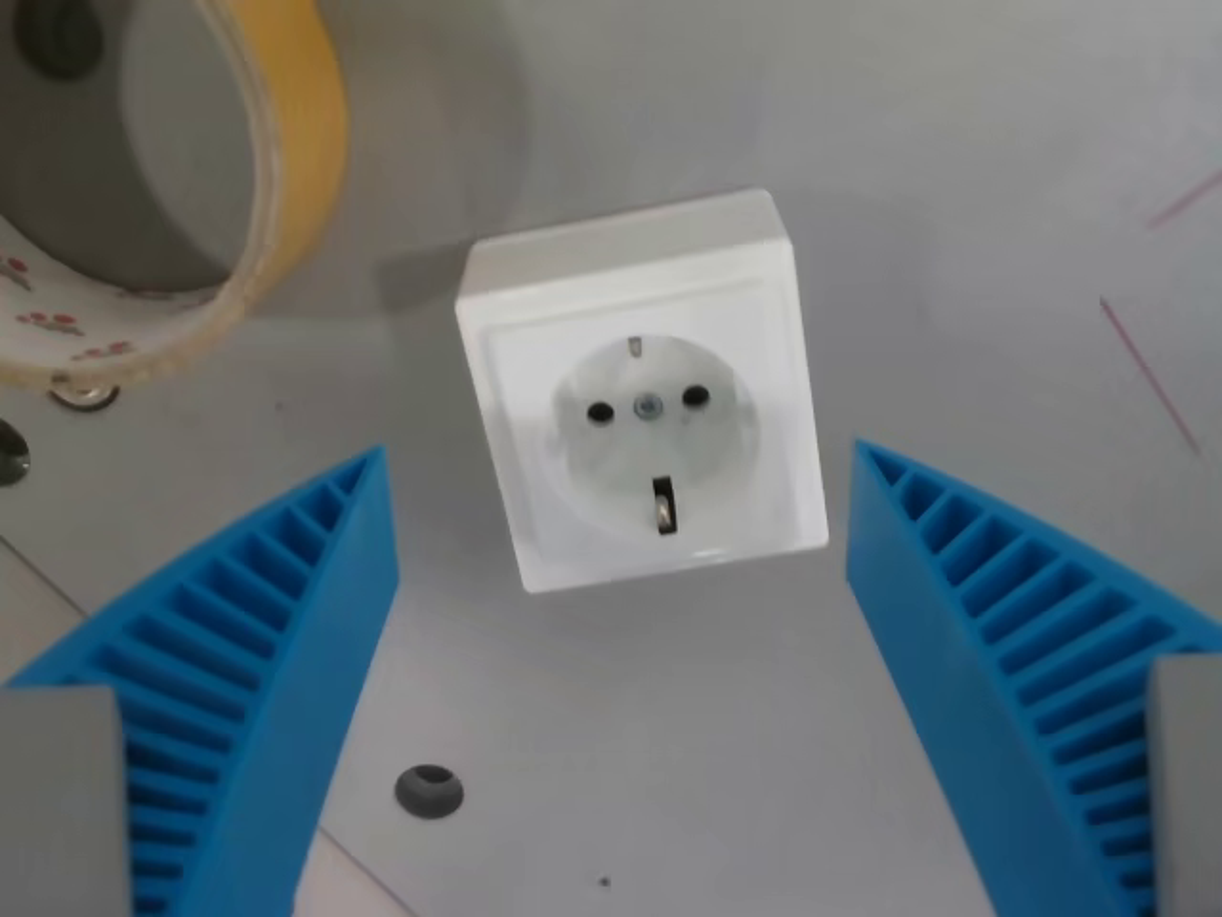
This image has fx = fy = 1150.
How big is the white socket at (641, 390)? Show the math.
True size ≈ 7.3 cm
Edges: (614, 217), (670, 568)
Apparent size = √((670 − 614)² + (568 − 217)²) = 355 px
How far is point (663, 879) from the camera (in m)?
0.317
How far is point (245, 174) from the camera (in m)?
0.242
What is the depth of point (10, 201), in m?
0.244
